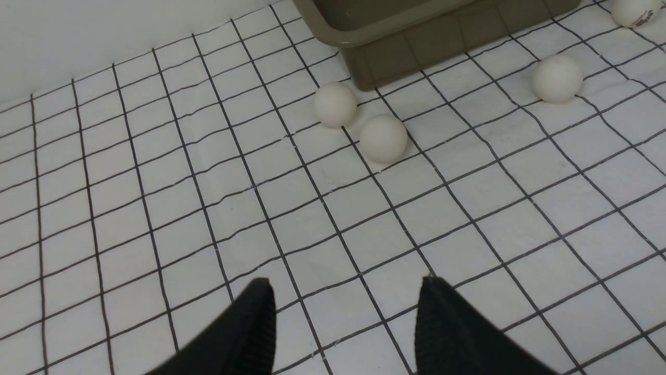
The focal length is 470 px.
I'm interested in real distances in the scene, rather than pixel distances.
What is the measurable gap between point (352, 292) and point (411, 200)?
9.1 centimetres

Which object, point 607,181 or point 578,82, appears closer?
point 607,181

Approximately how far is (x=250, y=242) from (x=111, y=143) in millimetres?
199

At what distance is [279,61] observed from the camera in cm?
49.9

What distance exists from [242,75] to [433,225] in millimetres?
263

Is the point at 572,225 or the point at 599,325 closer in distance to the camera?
the point at 599,325

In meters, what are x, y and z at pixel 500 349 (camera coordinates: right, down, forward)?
(0.029, 0.027, 0.082)

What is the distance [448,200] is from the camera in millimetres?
377

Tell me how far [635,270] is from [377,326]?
182 millimetres

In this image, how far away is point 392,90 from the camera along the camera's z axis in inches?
17.78

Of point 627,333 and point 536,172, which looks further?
point 536,172

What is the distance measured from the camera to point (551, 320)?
0.32m

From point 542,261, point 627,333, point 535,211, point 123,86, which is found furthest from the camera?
point 123,86

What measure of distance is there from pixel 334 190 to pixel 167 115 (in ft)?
0.67

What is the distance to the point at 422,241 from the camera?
0.36 meters

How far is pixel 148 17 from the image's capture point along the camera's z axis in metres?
0.52

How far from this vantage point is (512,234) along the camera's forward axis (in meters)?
0.35

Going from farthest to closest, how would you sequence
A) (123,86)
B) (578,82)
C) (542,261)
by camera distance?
1. (123,86)
2. (578,82)
3. (542,261)

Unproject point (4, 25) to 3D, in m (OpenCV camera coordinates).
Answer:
(-0.329, -0.168, 0.467)

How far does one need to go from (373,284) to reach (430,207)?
7.8 cm

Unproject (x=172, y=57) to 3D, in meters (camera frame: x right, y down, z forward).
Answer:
(-0.182, -0.153, 0.528)

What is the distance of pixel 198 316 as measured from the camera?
1.164ft

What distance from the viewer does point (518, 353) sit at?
8.1 centimetres
